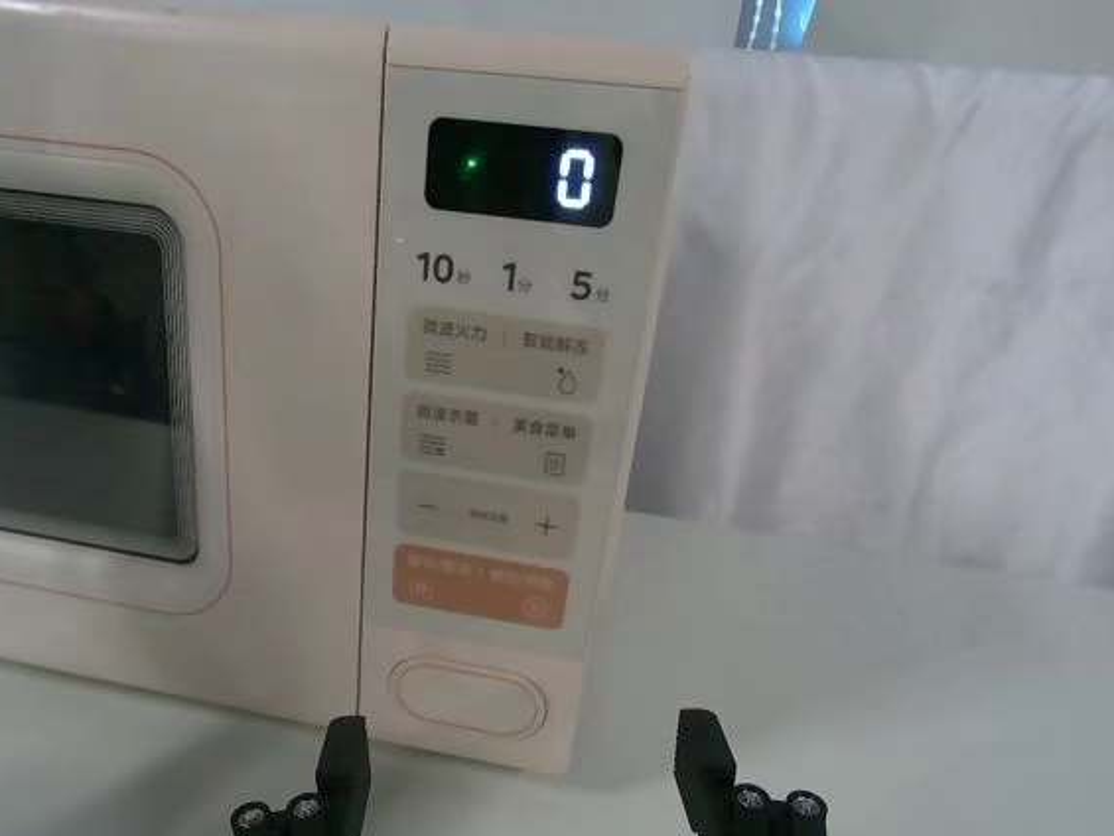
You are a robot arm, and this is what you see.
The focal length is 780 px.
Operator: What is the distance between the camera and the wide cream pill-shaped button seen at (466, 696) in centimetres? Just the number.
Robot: 28.1
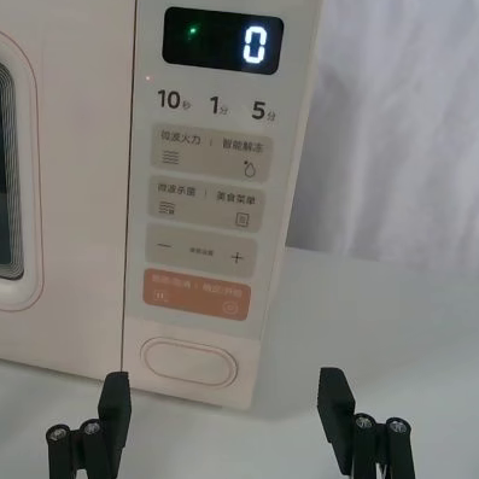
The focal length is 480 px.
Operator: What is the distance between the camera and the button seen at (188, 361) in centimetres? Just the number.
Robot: 28.0
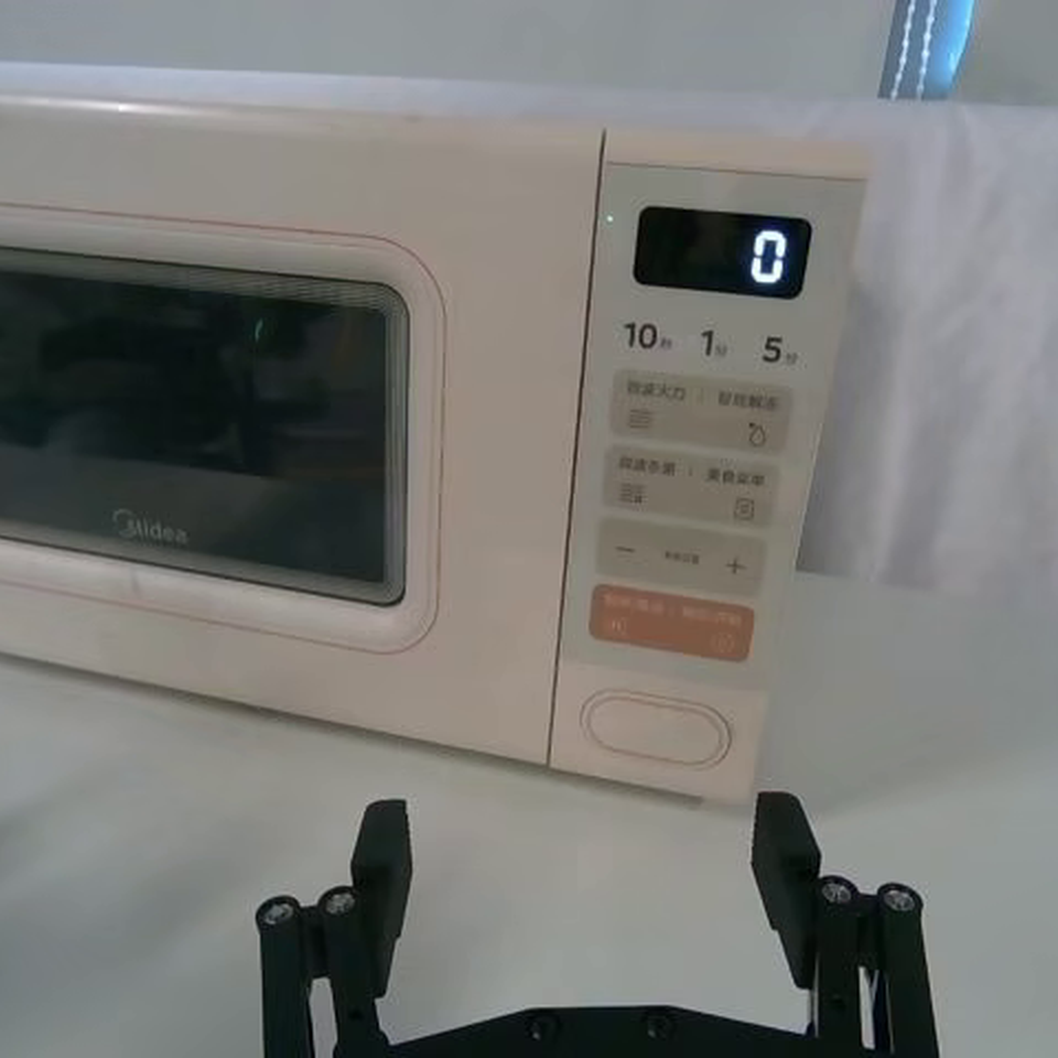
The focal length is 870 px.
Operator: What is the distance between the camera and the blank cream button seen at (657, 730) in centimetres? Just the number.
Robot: 33.9
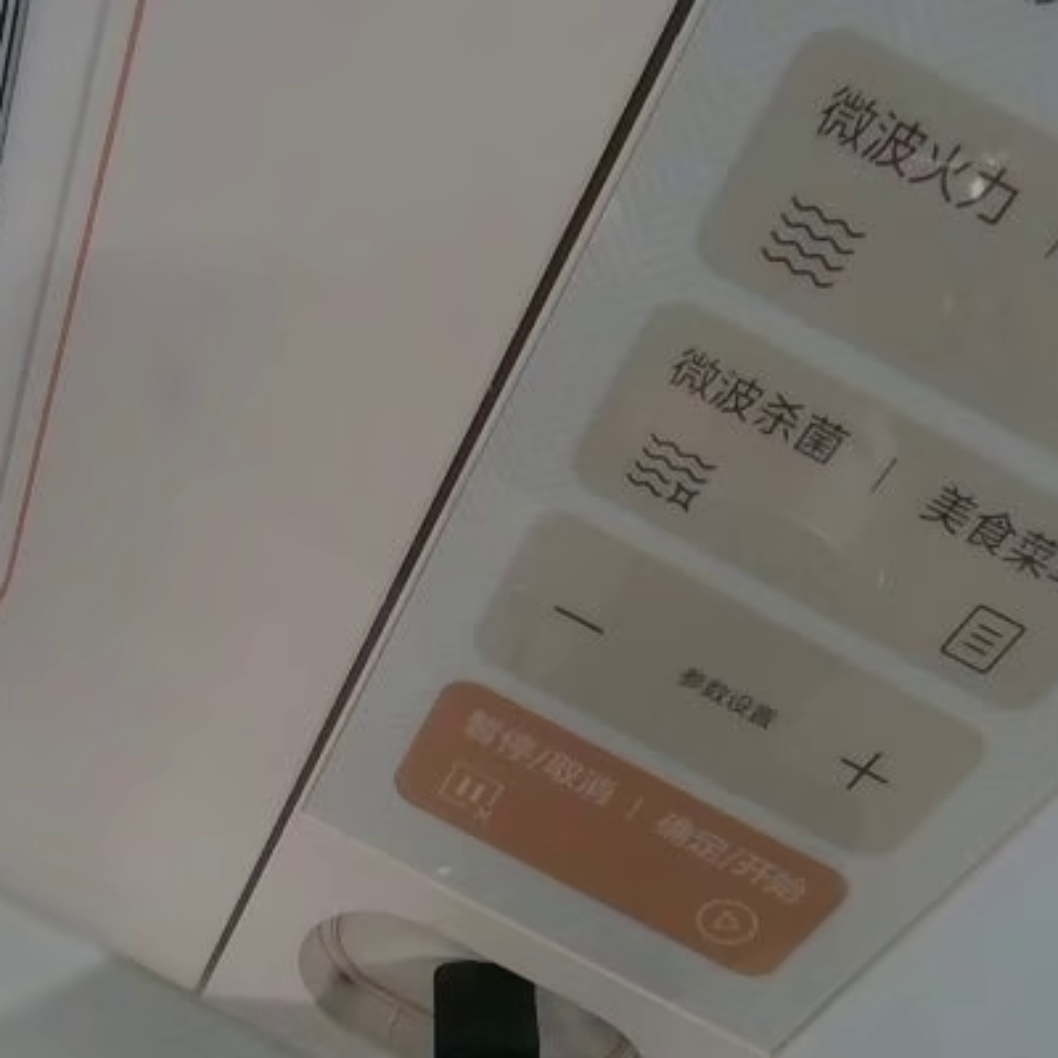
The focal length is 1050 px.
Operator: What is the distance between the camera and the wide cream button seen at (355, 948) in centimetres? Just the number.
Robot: 16.4
